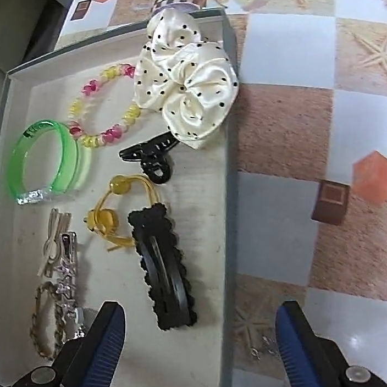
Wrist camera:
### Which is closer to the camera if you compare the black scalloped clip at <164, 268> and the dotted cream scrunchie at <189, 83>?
dotted cream scrunchie

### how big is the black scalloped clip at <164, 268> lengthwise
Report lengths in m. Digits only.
0.08

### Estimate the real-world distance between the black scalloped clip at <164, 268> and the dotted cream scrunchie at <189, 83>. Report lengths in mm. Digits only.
113

